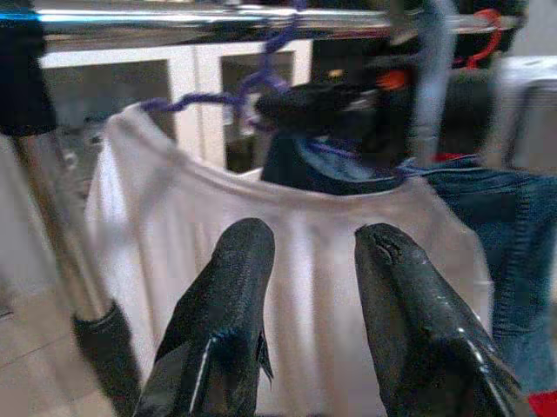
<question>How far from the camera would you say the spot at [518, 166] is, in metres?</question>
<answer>0.179 m.</answer>
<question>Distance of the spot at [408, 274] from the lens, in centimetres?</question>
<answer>7.1 cm.</answer>
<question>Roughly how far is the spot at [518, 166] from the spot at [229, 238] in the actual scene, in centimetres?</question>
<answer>16.5 cm.</answer>
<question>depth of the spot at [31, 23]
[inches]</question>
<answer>5.2 in.</answer>
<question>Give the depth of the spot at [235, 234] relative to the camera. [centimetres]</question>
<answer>8.7 cm.</answer>
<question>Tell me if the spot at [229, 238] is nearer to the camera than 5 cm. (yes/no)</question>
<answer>No.</answer>
